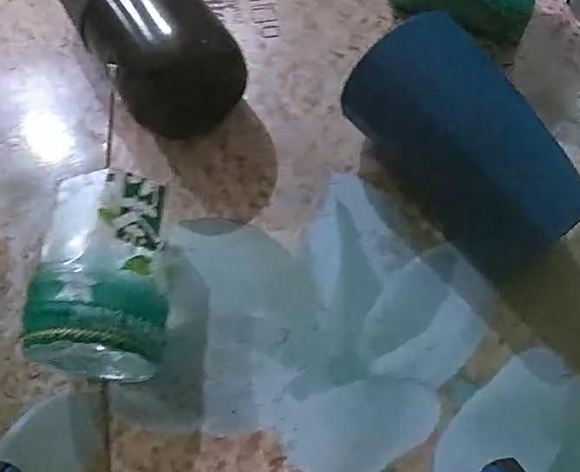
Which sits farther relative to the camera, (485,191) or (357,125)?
(357,125)

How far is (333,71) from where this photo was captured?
1.036 feet

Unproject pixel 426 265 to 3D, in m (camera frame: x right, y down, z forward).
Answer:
(0.067, 0.014, 0.256)

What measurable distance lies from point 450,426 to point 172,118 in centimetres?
20.4

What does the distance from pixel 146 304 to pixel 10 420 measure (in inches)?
4.40

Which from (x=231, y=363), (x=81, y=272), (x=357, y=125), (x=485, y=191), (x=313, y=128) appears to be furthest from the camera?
(x=313, y=128)

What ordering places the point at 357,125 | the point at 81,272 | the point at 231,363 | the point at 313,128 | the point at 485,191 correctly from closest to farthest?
the point at 81,272, the point at 485,191, the point at 231,363, the point at 357,125, the point at 313,128

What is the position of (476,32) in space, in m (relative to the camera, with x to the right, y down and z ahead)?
(0.121, -0.135, 0.315)

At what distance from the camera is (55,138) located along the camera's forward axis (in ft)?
1.028

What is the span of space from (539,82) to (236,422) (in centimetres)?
27.1

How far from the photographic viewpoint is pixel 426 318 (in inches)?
9.61

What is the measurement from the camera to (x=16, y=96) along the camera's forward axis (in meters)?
0.336

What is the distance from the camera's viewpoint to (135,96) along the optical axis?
258 mm

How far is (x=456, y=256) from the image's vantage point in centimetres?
25.7

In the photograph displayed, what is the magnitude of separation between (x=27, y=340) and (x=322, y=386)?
130 mm

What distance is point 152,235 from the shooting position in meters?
0.223

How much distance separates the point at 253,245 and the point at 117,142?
11.2 cm

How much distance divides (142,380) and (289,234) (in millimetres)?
102

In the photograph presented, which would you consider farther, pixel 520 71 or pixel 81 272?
pixel 520 71

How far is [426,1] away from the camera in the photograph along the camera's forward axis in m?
0.299

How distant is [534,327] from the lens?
238 millimetres

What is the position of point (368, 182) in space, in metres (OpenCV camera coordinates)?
(0.042, -0.029, 0.279)

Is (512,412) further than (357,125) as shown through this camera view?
No
